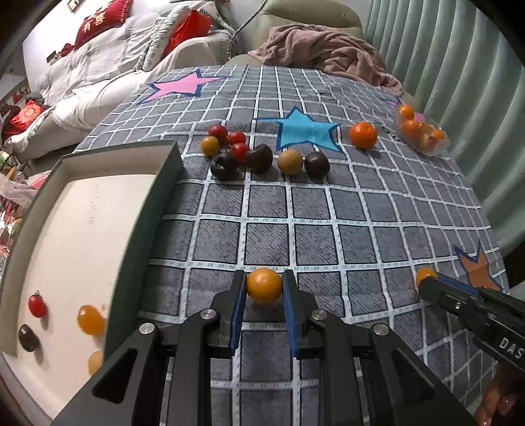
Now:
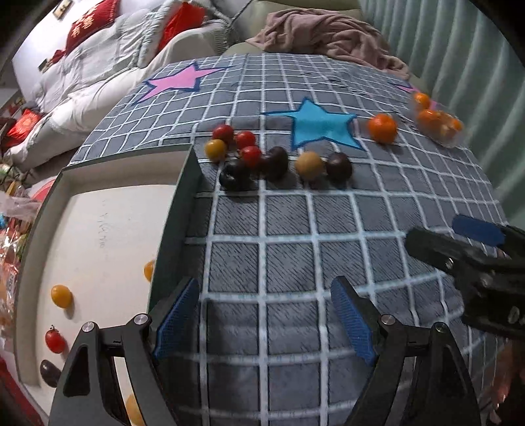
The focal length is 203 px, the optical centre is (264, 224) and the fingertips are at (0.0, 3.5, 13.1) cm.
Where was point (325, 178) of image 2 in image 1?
[304, 174]
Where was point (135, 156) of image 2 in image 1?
[130, 148]
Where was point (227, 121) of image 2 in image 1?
[223, 123]
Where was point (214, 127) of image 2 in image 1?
[210, 128]
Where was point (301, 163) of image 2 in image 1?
[282, 159]
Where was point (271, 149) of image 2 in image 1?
[257, 146]
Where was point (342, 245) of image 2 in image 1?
[316, 229]
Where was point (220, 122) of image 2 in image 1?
[216, 124]
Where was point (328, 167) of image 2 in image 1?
[306, 164]
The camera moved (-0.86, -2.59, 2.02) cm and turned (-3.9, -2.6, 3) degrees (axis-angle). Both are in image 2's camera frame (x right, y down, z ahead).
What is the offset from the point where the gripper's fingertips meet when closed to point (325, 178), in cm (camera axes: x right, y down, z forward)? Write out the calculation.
Same point in image 1: (304, 174)
Lens distortion: small
Without the rotation = (304, 174) rotated by (3.9, 2.6, -3) degrees = (311, 156)
Parallax in y = 156 − 178 = -22 px
Pixels from centre = 156 − 224 = -68 px
Depth = (focal length × move down − pixels from centre × move ahead) ÷ parallax = (203 × (-2.59) − (-68) × 2.02) ÷ (-22) = (-525.77 − (-137.36)) ÷ (-22) = -388.41 ÷ (-22) = 17.7 cm
Right of the camera ≈ 5.6 cm
Down from the camera ≈ -4.2 cm
Offset = (right, down, depth) − fingertips = (5.6, -4.2, 17.7) − (0.0, 3.5, 13.1) = (5.6, -7.7, 4.6) cm
Would the fingertips close on that exact spot? no
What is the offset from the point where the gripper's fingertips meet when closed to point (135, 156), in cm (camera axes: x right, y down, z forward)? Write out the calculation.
Same point in image 1: (130, 148)
Lens distortion: too large to triangulate
Depth by eye ≈ 15.9 cm
Right of the camera ≈ -12.5 cm
Down from the camera ≈ -6.6 cm
Offset = (right, down, depth) − fingertips = (-12.5, -6.6, 15.9) − (0.0, 3.5, 13.1) = (-12.5, -10.1, 2.8) cm
Would the fingertips close on that exact spot? no
